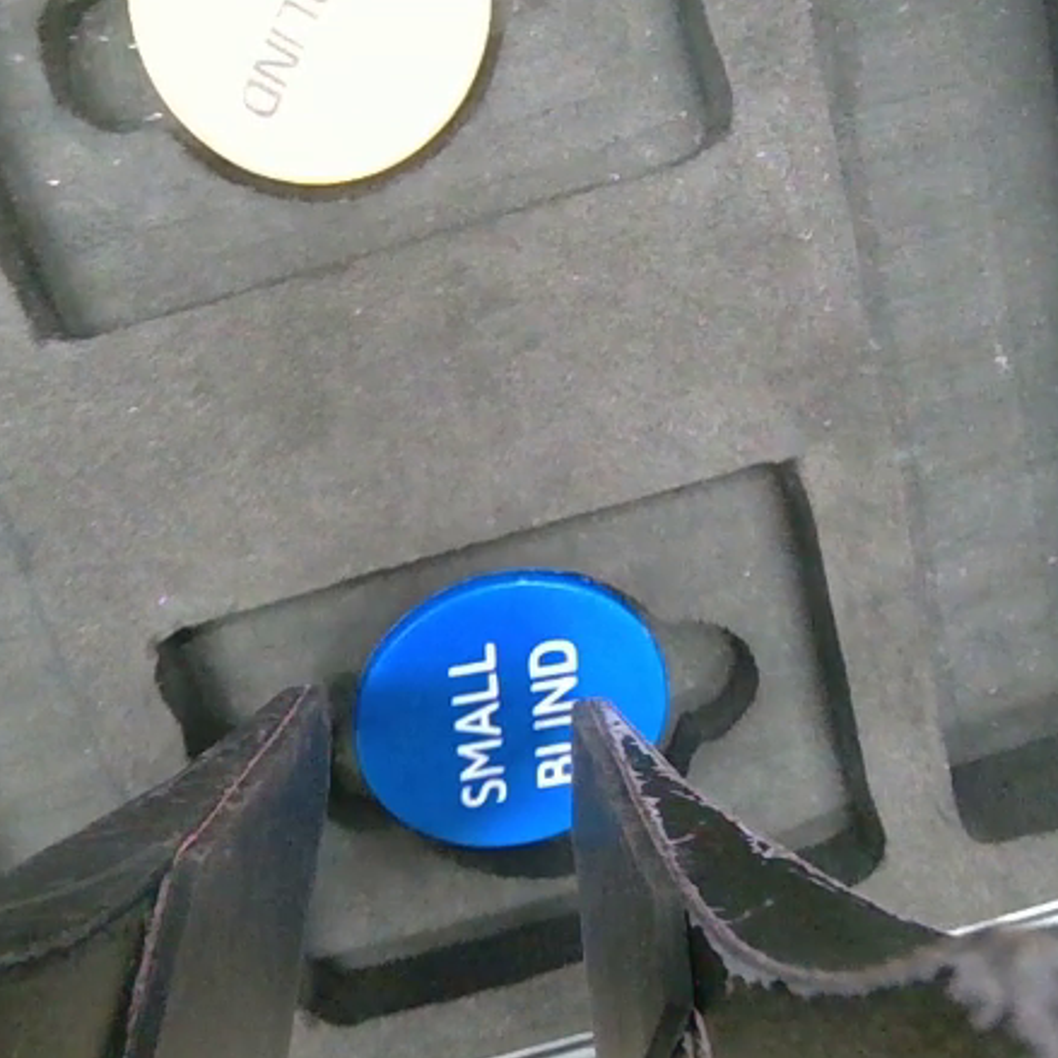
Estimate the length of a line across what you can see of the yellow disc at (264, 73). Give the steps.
True size ≈ 4.5 cm
Opposite edges: (148, 73), (478, 73)
Size in pixels = 478 − 148 = 330 px
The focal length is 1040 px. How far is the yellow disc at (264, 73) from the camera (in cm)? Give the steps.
Distance = focal length × true size ÷ size in pixels = 1040 × 4.5 ÷ 330 = 14.2 cm
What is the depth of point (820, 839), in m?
0.165
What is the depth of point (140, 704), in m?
0.143
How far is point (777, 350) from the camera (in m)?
0.135
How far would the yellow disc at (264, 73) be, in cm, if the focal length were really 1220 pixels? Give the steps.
Distance = focal length × true size ÷ size in pixels = 1220 × 4.5 ÷ 330 = 16.6 cm
